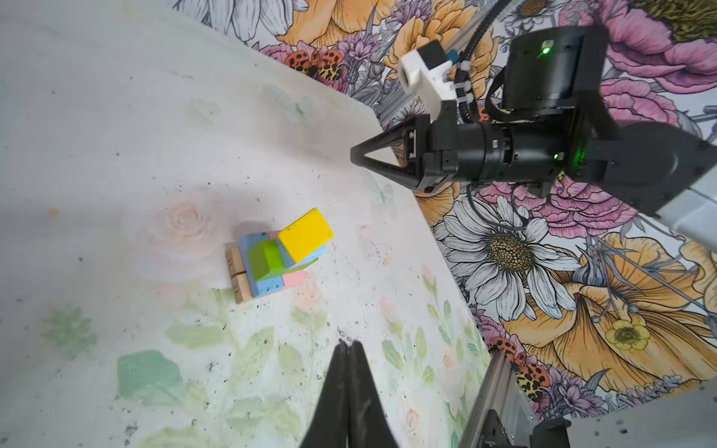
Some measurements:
camera-to-point at (x=598, y=155) distance = 20.5 cm
camera-to-point at (x=185, y=332) distance = 21.2 cm
the point at (x=185, y=332)–the point at (x=571, y=417) distance = 83.4 cm
